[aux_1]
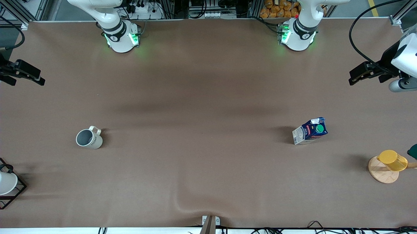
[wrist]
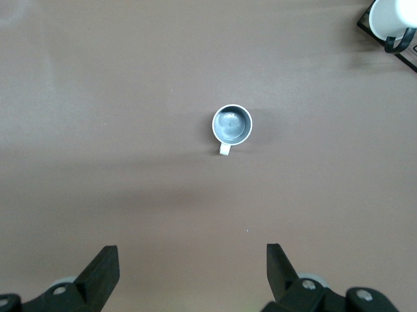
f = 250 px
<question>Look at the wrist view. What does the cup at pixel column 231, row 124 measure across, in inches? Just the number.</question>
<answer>3.6</answer>
